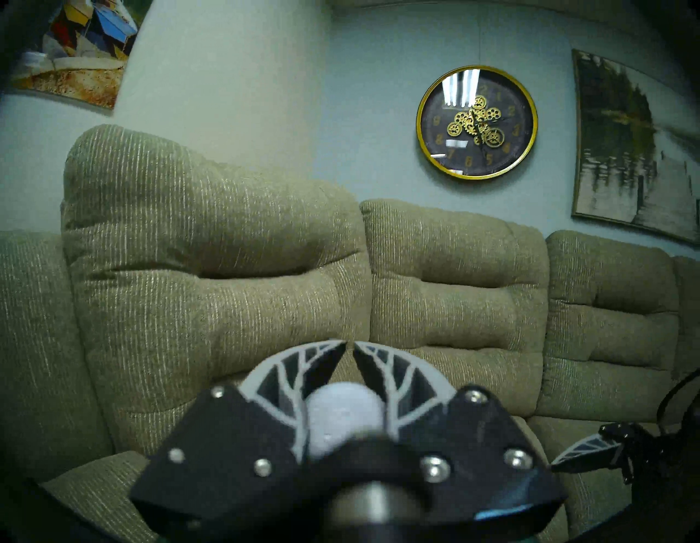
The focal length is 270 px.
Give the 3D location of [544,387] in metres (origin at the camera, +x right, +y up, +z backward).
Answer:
(0.672, -0.401, -0.810)

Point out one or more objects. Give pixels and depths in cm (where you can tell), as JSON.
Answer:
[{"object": "lake painting", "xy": [636, 152]}, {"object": "gold-rimmed gear clock", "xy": [477, 122], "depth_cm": 124.5}]

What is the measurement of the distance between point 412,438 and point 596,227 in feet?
5.346

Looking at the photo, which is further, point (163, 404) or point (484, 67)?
point (484, 67)

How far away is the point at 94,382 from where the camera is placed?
35.1cm

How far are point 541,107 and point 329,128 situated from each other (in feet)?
3.799

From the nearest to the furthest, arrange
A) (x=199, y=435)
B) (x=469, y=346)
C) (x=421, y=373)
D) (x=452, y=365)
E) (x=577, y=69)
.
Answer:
(x=199, y=435) < (x=421, y=373) < (x=452, y=365) < (x=469, y=346) < (x=577, y=69)

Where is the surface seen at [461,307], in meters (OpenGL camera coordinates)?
(0.361, -0.120, -0.830)

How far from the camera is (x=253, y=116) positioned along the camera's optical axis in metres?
1.092

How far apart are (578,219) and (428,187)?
2.520 feet

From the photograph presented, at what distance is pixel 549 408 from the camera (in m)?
0.786

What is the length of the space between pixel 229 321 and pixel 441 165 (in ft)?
4.151

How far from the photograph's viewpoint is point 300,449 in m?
0.060

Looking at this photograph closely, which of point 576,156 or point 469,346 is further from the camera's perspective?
point 576,156

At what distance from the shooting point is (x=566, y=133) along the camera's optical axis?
1125 mm

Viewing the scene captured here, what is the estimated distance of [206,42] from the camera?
777mm

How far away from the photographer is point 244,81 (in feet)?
3.274

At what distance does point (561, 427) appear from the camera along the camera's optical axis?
68.9cm
